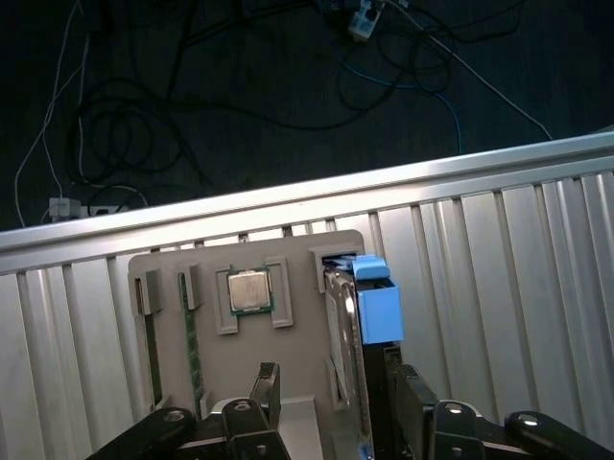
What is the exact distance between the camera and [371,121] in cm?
116.4

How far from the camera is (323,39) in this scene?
1165 millimetres

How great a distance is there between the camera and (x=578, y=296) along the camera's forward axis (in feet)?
1.146

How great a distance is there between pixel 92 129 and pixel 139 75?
0.721 ft

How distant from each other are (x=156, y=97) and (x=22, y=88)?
0.416 m

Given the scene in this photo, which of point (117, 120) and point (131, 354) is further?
point (117, 120)

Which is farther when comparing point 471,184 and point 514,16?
point 514,16

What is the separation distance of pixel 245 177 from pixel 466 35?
32.53 inches

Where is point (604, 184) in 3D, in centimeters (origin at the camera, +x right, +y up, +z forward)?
(28.2, 4.7, 35.4)

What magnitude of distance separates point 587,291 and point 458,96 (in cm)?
98.1

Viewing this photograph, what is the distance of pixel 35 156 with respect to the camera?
1.145 metres

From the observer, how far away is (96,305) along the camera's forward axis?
335 millimetres

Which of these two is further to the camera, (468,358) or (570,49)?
(570,49)

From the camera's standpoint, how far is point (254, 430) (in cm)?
9.7

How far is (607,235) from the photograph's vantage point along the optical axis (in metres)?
0.352

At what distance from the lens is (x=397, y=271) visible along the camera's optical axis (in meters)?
0.345

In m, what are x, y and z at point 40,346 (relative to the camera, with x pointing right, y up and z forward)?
(-0.235, -0.099, 0.331)

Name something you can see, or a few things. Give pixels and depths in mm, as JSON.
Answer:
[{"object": "grey fixture", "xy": [296, 251], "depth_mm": 334}]
